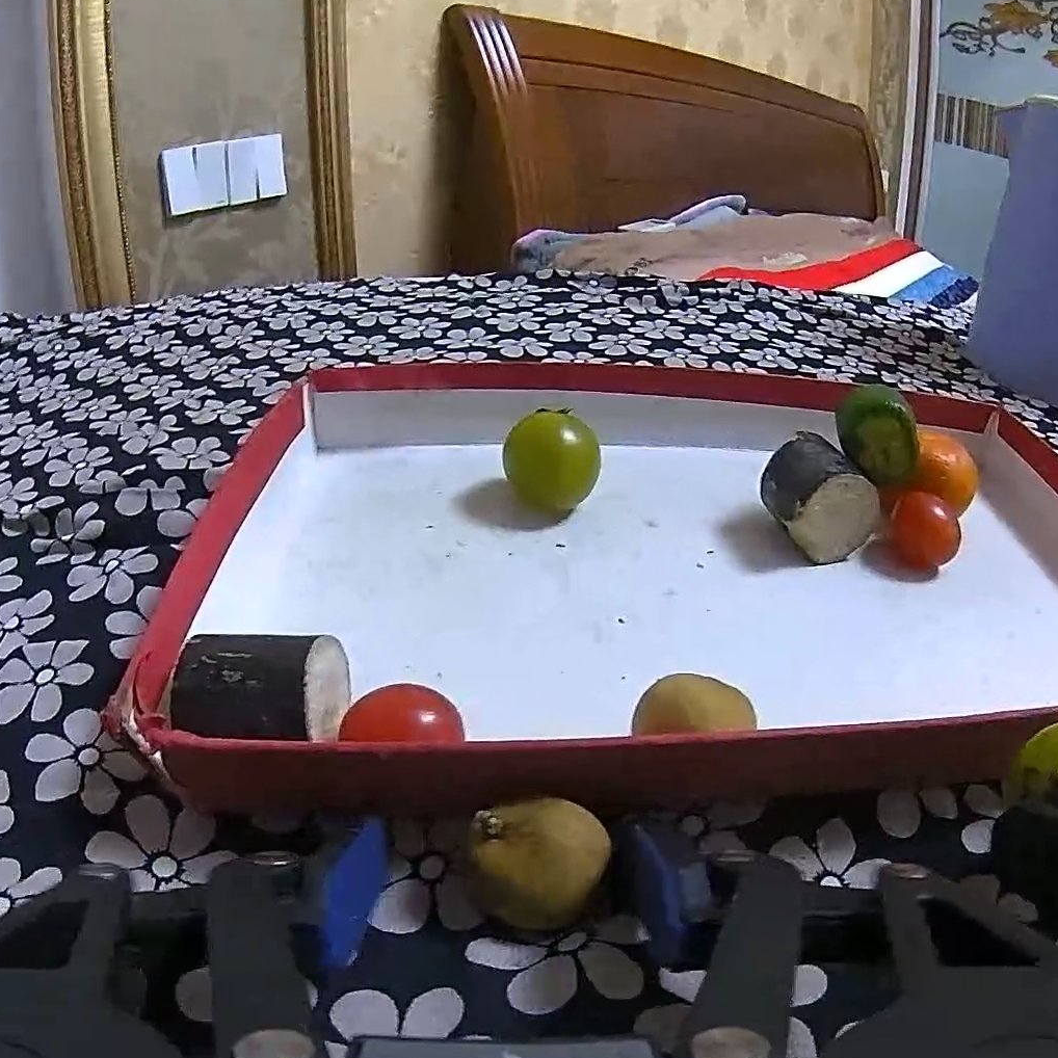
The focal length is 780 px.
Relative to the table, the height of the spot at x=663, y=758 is 2.7cm.
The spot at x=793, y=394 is 3.0cm above the table.
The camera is 13.8cm above the table.
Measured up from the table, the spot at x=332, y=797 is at 1.5cm.
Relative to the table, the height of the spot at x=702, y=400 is 2.5cm.
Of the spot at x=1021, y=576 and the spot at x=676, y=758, the spot at x=1021, y=576 is lower.
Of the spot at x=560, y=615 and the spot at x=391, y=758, the spot at x=391, y=758 is higher.
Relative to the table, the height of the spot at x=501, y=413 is 1.8cm.
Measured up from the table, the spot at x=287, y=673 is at 3.3cm.
